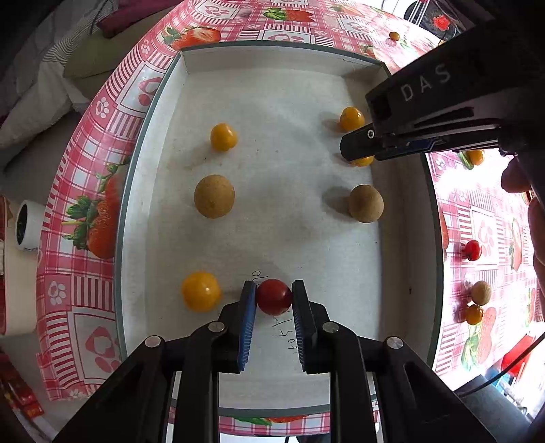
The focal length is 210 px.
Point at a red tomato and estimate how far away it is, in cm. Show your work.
Location: (273, 295)
Opposite edges: (260, 284), (286, 310)
Size in pixels = √((286 − 260)² + (310 − 284)²) = 37 px
Physical size ≈ 2.1 cm
Distance from the camera = focal length × physical size / size in pixels = 210 × 2.1 / 37 = 11.9 cm
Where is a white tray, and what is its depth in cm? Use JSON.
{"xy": [288, 228], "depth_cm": 13.8}
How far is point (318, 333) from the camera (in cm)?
7.7
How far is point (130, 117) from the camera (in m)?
0.14
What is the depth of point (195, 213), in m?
0.14
